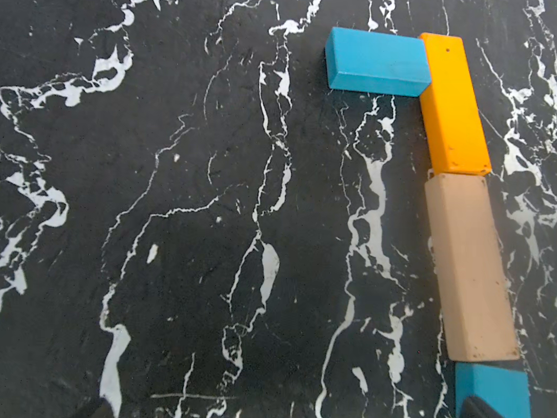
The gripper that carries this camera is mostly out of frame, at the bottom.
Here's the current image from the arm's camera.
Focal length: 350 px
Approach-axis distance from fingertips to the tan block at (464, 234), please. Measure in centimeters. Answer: 9.7 cm
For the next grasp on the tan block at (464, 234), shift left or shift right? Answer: right
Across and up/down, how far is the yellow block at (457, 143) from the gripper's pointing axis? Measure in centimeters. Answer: 9.6 cm right / 3.2 cm up
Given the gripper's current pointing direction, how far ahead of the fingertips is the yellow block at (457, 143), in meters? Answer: 0.133 m
